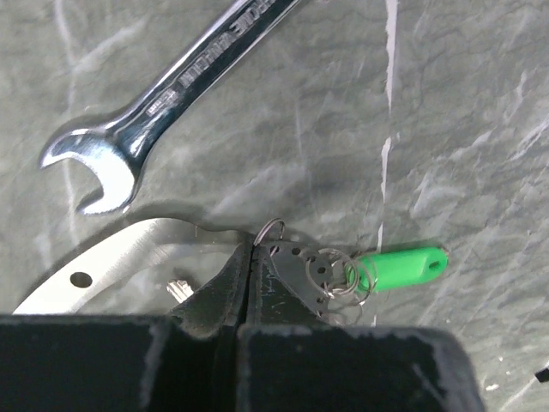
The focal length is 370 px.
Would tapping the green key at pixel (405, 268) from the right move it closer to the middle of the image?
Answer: yes
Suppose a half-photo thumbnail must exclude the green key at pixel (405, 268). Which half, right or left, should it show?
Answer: left
